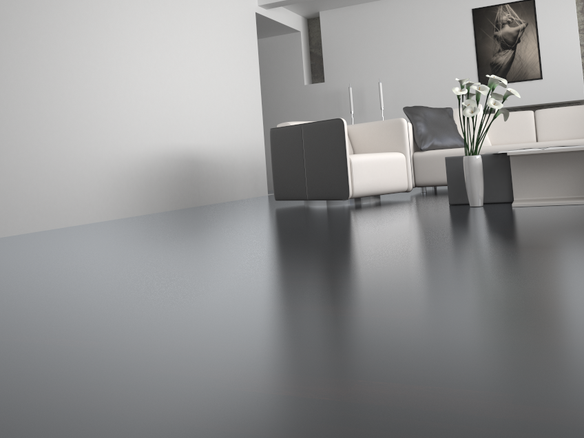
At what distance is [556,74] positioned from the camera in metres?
7.18

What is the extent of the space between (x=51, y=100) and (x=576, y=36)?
5.96 metres

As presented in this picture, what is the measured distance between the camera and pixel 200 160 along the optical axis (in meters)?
6.06

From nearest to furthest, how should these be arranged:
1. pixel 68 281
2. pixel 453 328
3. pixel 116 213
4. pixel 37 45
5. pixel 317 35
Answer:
pixel 453 328
pixel 68 281
pixel 37 45
pixel 116 213
pixel 317 35

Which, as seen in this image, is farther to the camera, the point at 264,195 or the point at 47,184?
the point at 264,195

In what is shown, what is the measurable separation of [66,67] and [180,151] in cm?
154

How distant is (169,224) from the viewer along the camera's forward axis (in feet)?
13.2

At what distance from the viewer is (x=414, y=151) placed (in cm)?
566

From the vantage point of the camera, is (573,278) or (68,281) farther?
(68,281)

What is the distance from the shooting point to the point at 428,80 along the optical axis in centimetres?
781

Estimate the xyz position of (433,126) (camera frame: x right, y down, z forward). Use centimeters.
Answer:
(133, -87, 566)

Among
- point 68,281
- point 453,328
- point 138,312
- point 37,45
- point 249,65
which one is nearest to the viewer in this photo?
point 453,328

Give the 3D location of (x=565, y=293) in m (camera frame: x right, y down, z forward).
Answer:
(0.60, 0.16, 1.39)

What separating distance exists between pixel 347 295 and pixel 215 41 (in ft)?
17.5

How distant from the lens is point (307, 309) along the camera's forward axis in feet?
4.59

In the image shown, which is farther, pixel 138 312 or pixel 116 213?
pixel 116 213

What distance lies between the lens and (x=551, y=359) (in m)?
0.97

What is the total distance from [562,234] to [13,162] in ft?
11.0

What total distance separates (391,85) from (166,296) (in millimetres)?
6878

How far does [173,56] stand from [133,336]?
479cm

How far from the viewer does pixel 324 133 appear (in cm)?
459

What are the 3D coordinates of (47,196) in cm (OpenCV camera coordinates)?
(-173, -16, 428)

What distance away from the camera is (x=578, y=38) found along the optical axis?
7.03 m
